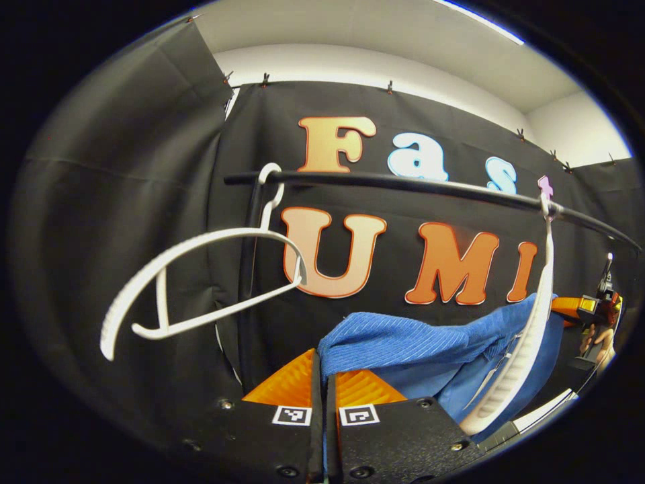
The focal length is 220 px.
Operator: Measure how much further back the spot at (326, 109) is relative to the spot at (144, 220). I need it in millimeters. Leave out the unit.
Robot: 248
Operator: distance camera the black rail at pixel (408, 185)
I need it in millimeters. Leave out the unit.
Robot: 207
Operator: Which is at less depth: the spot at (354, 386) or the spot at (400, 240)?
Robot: spot at (354, 386)
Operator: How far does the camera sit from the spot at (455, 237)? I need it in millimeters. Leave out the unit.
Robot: 648
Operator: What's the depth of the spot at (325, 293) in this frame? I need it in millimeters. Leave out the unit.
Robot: 685
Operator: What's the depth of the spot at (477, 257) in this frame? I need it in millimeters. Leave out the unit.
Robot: 639
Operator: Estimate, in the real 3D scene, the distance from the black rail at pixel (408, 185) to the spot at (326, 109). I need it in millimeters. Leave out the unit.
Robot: 672
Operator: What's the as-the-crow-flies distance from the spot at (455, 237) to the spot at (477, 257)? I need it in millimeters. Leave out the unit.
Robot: 130
